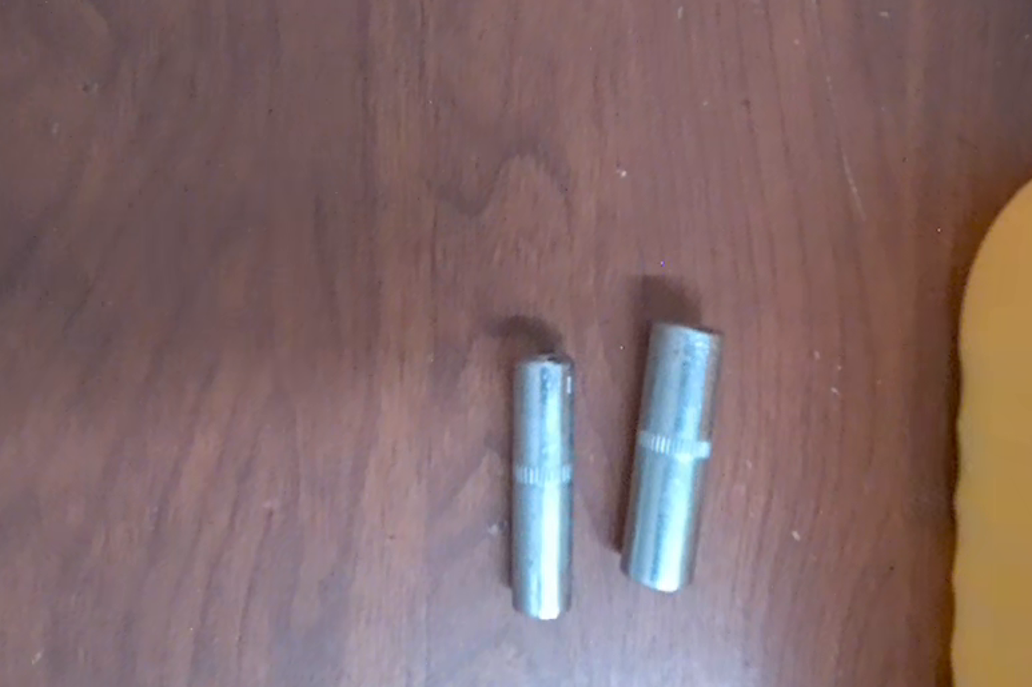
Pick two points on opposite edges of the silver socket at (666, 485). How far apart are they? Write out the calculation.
Real size ≈ 4.8 cm
Edge pixels: (652, 588), (690, 327)
Size in pixels = √((690 − 652)² + (588 − 327)²) = 264 px
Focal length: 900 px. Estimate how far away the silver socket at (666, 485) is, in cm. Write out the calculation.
Distance from the camera = focal length × real size / size in pixels = 900 × 4.8 / 264 = 16.4 cm
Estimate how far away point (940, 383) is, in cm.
20.2
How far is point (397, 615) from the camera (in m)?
0.175
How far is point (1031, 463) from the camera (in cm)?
16.7
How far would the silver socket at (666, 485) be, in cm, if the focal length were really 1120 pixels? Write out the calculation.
Distance from the camera = focal length × real size / size in pixels = 1120 × 4.8 / 264 = 20.4 cm
